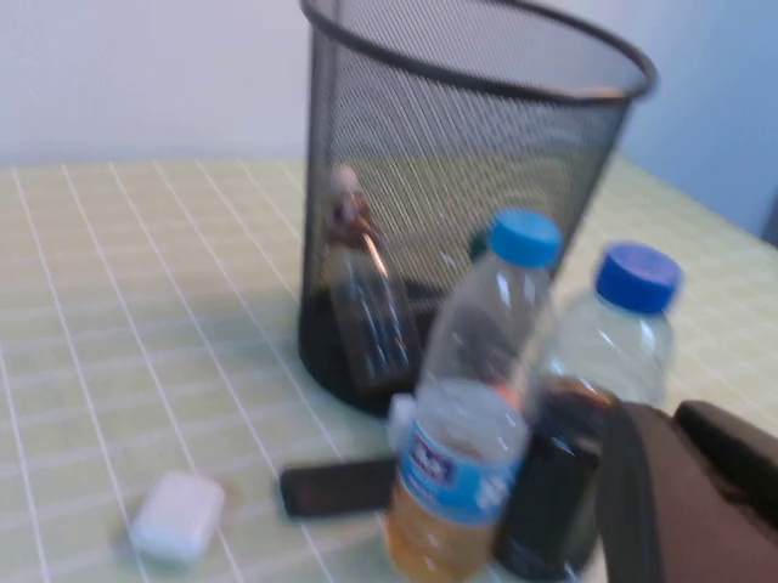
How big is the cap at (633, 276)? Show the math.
Real size ≈ 3.6 cm
Edges: (601, 266), (676, 290)
Apparent size = √((676 − 601)² + (290 − 266)²) = 79 px
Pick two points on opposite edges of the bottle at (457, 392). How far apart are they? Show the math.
Real size ≈ 5.2 cm
Edges: (420, 383), (517, 408)
Apparent size = √((517 − 420)² + (408 − 383)²) = 100 px
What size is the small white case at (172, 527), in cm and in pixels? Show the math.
Real size ≈ 5.2 cm
Edges: (158, 557), (199, 476)
Apparent size = √((199 − 158)² + (557 − 476)²) = 91 px
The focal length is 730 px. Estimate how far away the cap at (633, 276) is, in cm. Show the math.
Distance from the camera = focal length × real size ÷ apparent size = 730 × 3.6 ÷ 79 = 33.3 cm
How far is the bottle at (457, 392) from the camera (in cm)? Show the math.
Distance from the camera = focal length × real size ÷ apparent size = 730 × 5.2 ÷ 100 = 38.0 cm
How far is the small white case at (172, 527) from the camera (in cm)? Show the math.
Distance from the camera = focal length × real size ÷ apparent size = 730 × 5.2 ÷ 91 = 41.7 cm
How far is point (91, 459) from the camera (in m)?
0.473
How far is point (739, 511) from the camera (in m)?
0.078
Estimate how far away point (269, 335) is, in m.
0.608
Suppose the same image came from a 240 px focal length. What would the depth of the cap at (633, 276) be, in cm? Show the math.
Distance from the camera = focal length × real size ÷ apparent size = 240 × 3.6 ÷ 79 = 10.9 cm
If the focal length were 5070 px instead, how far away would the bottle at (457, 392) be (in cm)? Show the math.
Distance from the camera = focal length × real size ÷ apparent size = 5070 × 5.2 ÷ 100 = 263.6 cm
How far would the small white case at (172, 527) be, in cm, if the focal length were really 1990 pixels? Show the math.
Distance from the camera = focal length × real size ÷ apparent size = 1990 × 5.2 ÷ 91 = 113.7 cm
